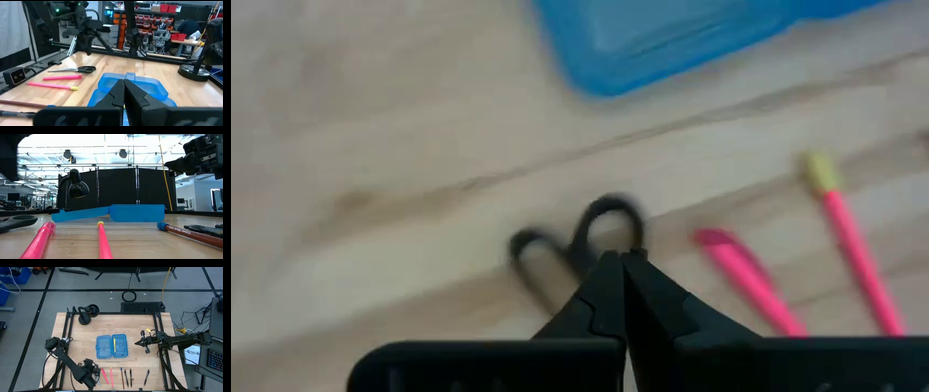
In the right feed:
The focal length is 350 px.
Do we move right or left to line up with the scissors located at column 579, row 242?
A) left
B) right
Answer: A
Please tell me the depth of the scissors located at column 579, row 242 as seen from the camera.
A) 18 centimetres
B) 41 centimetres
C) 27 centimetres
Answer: A
